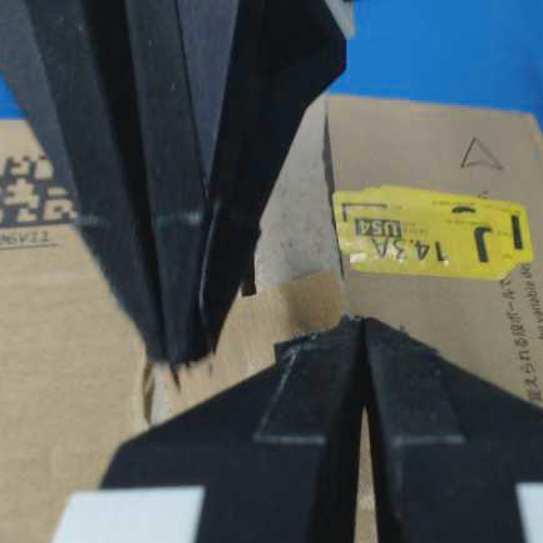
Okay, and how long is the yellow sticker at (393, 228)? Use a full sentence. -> Along its longest axis, the yellow sticker at (393, 228) measures 5.9 centimeters.
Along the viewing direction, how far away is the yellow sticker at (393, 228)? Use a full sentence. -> The camera sees the yellow sticker at (393, 228) at a depth of 24.3 centimeters.
